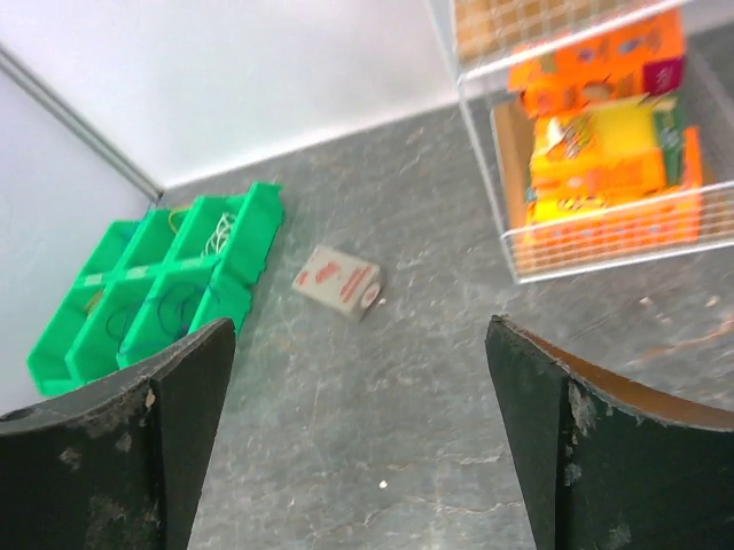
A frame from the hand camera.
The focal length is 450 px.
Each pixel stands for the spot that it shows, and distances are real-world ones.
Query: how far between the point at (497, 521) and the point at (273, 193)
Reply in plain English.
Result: It comes to 53.8 centimeters.
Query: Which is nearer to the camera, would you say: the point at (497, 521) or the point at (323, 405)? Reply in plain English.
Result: The point at (497, 521) is closest.
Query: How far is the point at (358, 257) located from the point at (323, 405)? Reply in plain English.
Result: Roughly 19.9 centimeters.
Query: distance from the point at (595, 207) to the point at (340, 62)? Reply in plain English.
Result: About 47.8 centimeters.
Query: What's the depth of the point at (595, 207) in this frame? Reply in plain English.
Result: Looks like 40.1 centimeters.
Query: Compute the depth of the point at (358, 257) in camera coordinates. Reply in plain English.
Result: 59.2 centimeters.
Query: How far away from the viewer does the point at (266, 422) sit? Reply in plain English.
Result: The camera is 50.8 centimeters from the point at (266, 422).
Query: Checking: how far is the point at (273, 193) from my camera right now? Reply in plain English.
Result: 70.1 centimeters.
